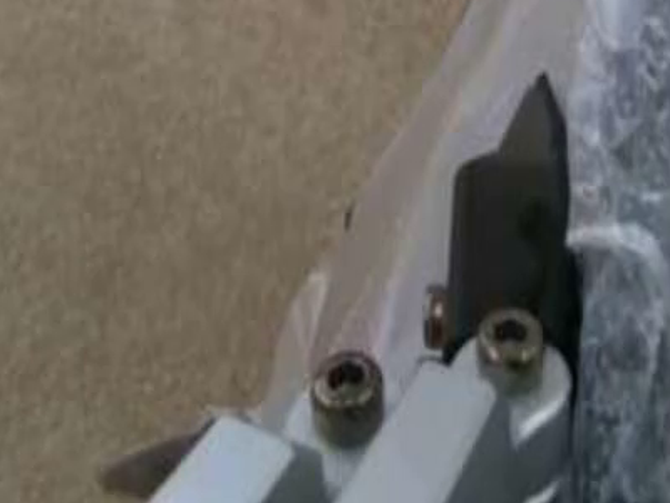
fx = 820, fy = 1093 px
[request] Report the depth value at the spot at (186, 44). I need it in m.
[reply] 0.444 metres
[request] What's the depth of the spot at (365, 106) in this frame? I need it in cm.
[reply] 43.3 centimetres
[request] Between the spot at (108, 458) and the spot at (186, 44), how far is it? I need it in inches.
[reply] 6.5 inches
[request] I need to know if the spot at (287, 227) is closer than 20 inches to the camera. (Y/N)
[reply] Y
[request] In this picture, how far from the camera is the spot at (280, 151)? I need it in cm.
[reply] 42.2 centimetres
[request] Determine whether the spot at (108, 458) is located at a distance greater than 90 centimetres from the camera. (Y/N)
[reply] N
